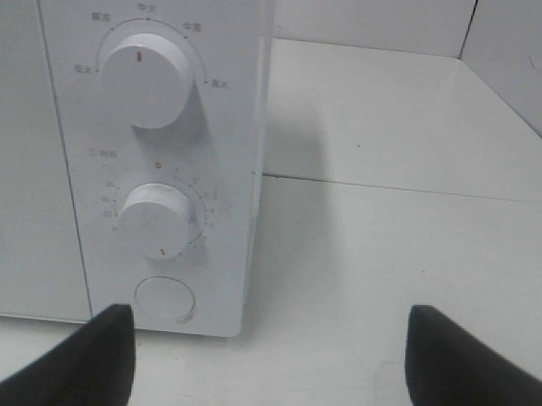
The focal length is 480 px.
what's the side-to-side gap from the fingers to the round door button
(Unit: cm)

Left: 6.3 centimetres.

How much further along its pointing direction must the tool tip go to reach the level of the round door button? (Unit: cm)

Around 15.3 centimetres.

